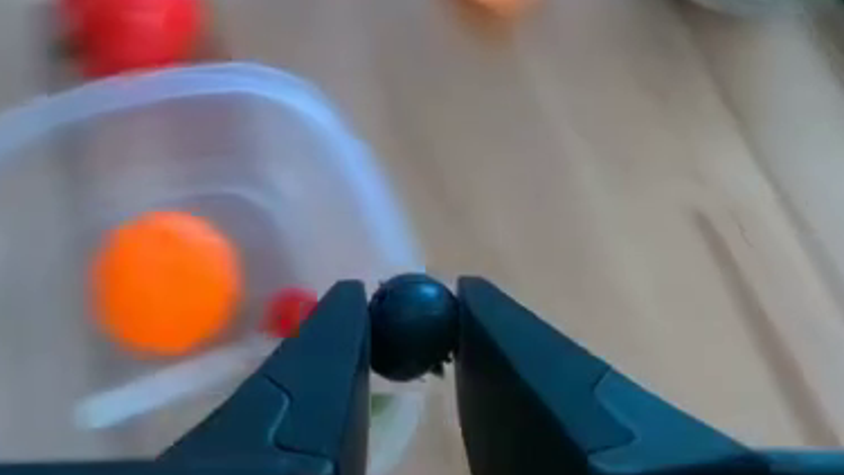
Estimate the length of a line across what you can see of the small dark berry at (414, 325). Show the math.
True span ≈ 1.4 cm
Edges: (410, 273), (418, 376)
Span in pixels = √((418 − 410)² + (376 − 273)²) = 103 px
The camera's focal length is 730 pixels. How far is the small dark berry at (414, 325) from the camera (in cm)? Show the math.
Depth = focal length × true span / span in pixels = 730 × 1.4 / 103 = 9.9 cm
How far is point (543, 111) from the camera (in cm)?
34.9
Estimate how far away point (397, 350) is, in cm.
9.9
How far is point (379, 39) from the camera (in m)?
0.354
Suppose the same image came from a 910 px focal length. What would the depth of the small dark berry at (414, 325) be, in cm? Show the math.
Depth = focal length × true span / span in pixels = 910 × 1.4 / 103 = 12.4 cm
